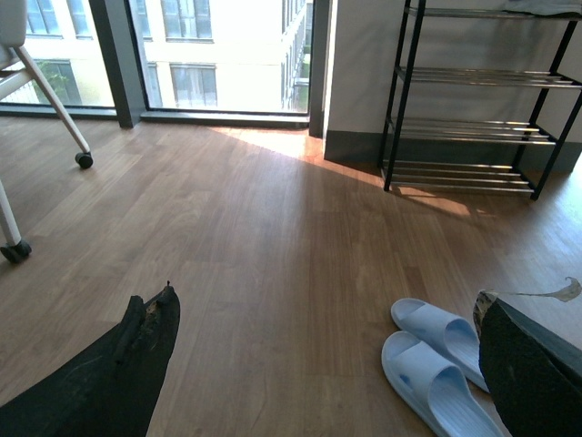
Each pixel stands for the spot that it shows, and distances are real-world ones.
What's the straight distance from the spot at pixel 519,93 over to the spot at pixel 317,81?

around 71 centimetres

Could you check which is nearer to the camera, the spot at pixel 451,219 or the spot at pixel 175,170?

the spot at pixel 451,219

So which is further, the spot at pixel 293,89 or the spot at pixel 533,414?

the spot at pixel 293,89

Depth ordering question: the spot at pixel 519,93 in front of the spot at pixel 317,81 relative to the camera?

yes

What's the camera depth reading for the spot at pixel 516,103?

around 121 centimetres

